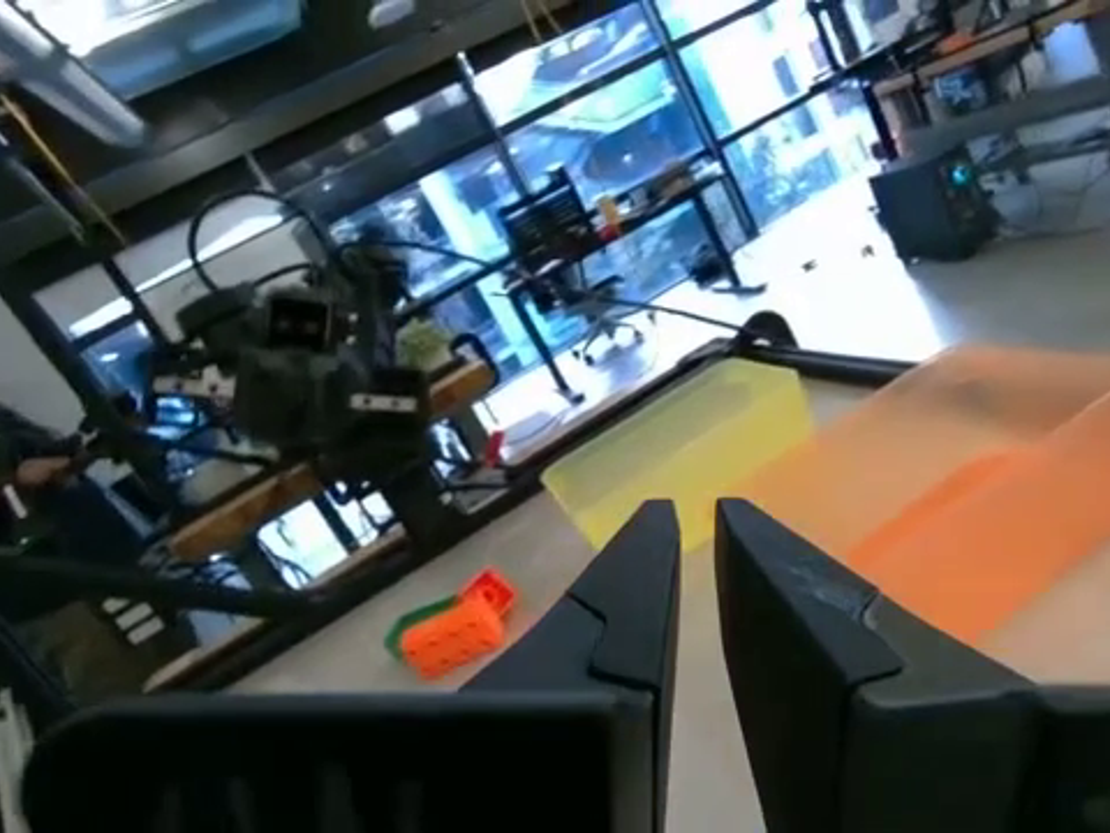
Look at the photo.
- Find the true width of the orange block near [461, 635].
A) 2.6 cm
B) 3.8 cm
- B
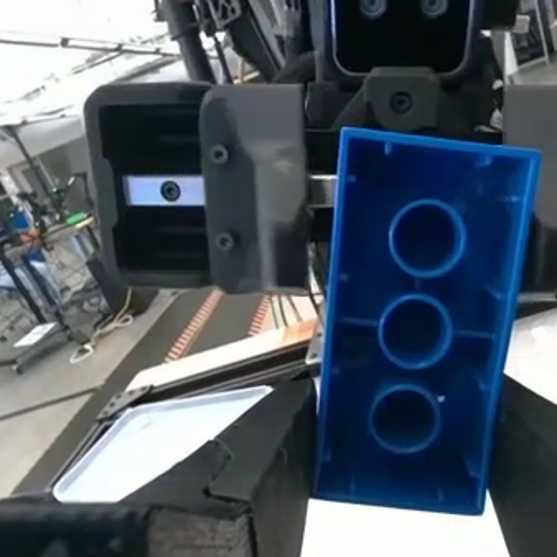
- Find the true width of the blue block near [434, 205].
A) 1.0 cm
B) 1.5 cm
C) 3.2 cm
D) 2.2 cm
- C
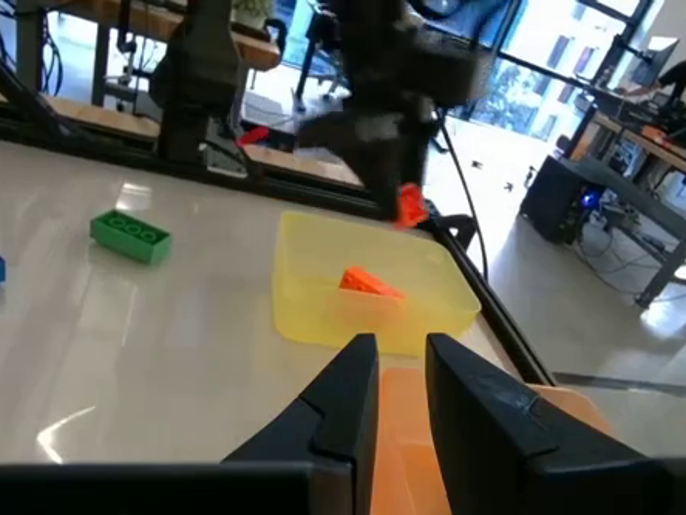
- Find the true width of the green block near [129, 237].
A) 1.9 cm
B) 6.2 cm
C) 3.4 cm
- C
